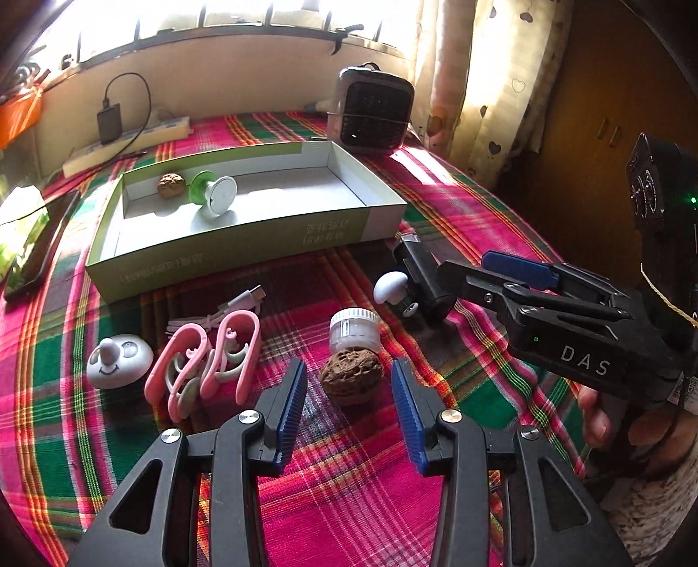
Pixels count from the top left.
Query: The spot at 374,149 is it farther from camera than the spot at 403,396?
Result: Yes.
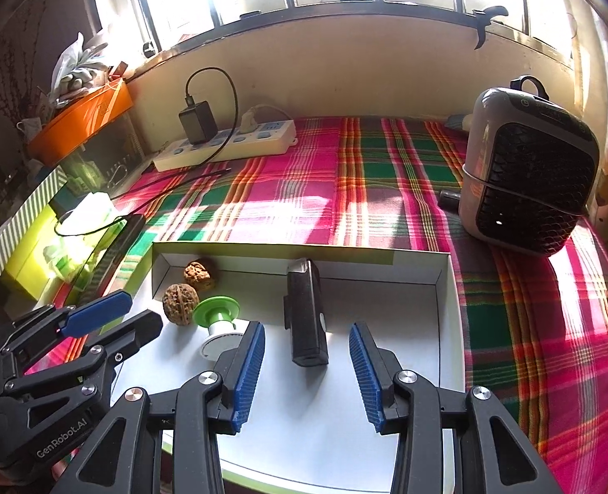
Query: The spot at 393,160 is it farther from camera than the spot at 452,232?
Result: Yes.
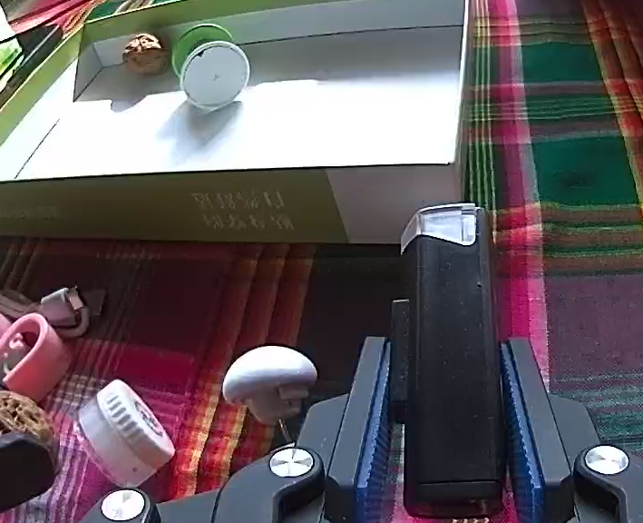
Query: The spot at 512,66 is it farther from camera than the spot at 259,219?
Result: Yes.
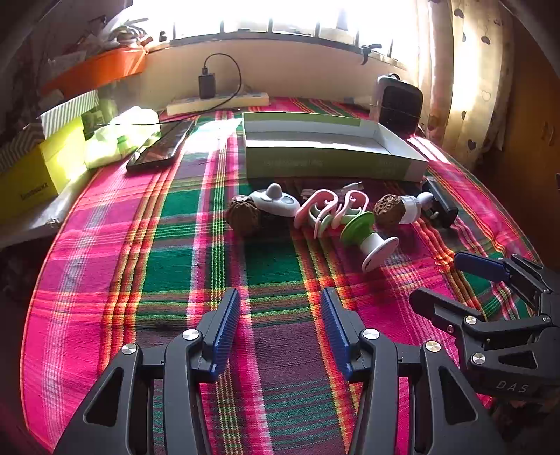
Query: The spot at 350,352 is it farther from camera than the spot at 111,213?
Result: No.
